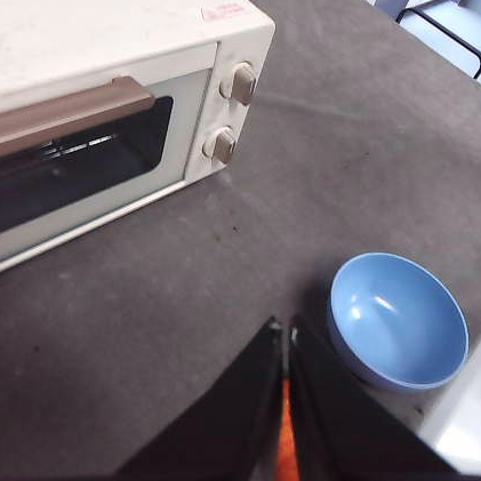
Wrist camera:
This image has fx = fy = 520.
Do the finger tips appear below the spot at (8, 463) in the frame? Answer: No.
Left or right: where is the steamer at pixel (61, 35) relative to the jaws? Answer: Left, that's it.
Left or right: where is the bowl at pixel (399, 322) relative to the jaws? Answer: Right, that's it.
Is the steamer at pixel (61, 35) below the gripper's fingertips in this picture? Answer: No.
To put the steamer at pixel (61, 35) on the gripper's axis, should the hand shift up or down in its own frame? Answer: It's up.
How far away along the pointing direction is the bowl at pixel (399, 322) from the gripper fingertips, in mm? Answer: About 334 mm.
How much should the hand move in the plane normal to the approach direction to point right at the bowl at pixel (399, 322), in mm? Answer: Go 114 mm to the right and 220 mm down.
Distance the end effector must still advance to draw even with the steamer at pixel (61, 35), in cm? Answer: Roughly 23.8 cm ahead of the tips.
